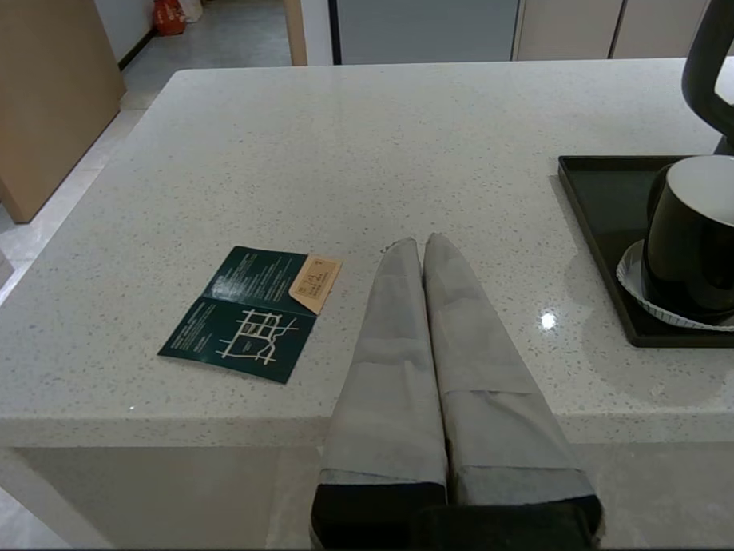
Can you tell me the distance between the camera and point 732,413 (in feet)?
1.06

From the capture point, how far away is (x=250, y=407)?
33.2 centimetres

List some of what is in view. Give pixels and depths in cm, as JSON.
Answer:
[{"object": "tray", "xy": [596, 231], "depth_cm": 45.2}]

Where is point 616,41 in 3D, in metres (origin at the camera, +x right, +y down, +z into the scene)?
(0.867, -0.810, 1.798)

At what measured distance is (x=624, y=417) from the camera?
12.85 inches

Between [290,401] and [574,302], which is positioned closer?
[290,401]

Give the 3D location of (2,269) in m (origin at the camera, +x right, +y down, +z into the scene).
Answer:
(-1.021, -0.016, 1.454)

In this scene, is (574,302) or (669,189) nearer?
(669,189)

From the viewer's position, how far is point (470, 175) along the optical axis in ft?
1.76

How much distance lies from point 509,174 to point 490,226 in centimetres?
9.3

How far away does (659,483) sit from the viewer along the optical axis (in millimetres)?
996

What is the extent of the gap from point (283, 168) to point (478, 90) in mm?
301

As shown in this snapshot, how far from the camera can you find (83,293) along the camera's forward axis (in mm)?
409

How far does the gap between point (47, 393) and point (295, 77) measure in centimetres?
53.5

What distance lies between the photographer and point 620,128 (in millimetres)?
594

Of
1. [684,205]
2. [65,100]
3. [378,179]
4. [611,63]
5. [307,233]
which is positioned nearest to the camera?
[684,205]

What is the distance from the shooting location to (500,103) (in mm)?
655

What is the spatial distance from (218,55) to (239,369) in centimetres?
288.4
